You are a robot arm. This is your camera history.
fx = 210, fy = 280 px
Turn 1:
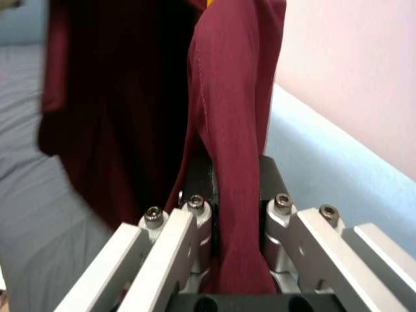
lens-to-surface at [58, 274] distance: 51.0 centimetres
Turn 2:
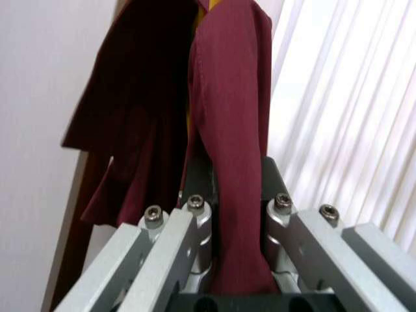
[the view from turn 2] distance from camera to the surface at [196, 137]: 13.0 centimetres
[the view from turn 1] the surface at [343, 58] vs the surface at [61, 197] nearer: the surface at [343, 58]
